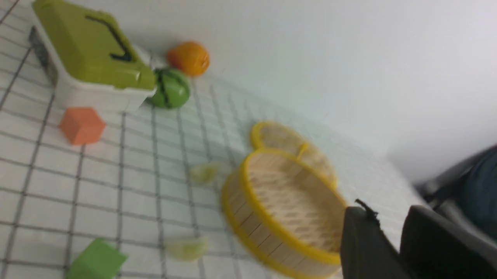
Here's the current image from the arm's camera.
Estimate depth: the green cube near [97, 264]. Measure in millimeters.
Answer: ~317 millimeters
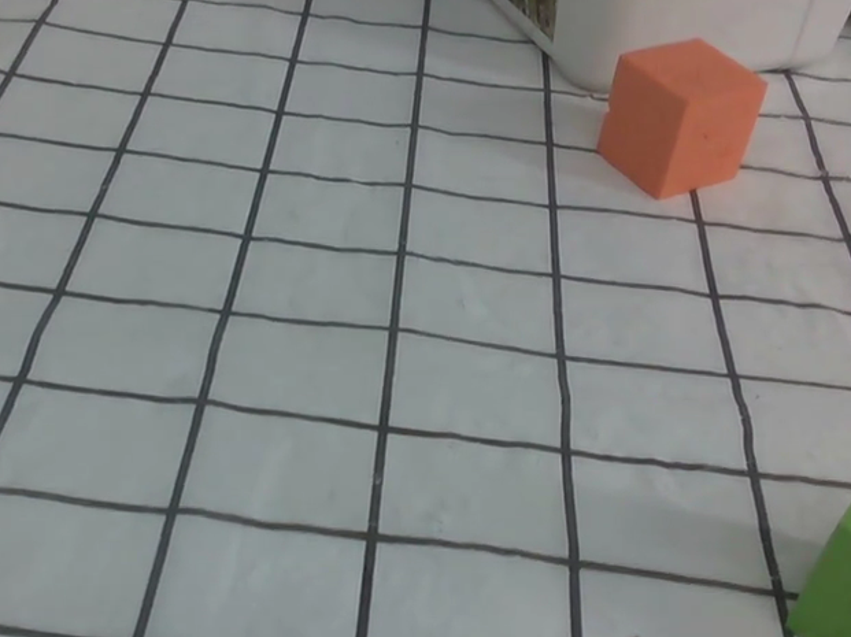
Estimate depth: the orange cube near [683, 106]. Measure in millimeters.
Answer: ~391 millimeters
